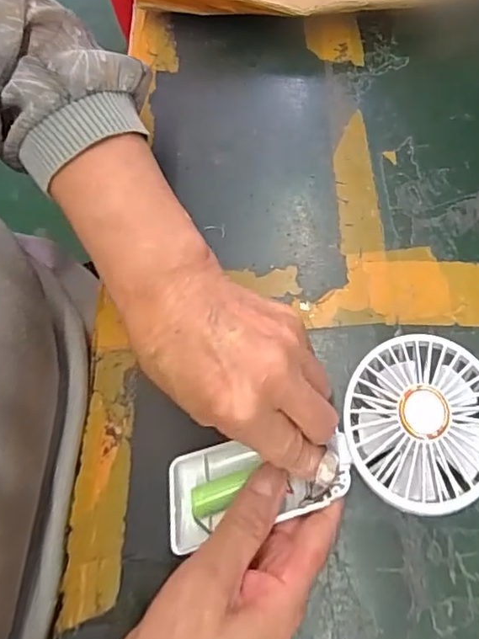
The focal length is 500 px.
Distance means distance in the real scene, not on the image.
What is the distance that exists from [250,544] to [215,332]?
98 mm

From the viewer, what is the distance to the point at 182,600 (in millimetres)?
273

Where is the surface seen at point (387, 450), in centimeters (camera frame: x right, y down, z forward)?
(8.3, 6.2, 28.9)

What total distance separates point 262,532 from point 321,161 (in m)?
0.240

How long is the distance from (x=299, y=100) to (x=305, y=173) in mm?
70

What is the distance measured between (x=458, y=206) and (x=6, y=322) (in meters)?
0.292

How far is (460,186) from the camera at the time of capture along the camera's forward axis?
35.0 cm

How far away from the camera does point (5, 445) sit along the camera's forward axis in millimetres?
295

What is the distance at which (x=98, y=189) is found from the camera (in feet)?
0.920

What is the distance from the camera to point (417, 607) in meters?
0.321

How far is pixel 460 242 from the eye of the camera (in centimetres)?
34.5

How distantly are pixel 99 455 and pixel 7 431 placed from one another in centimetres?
7.9

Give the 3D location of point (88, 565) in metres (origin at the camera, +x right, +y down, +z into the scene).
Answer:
(-0.071, 0.117, 0.355)

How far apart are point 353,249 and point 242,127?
0.454 ft

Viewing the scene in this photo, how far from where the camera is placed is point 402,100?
37.0 centimetres

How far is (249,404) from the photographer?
0.820ft

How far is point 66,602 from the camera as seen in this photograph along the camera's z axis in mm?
354

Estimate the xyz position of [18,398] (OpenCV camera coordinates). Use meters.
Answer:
(-0.101, 0.027, 0.302)
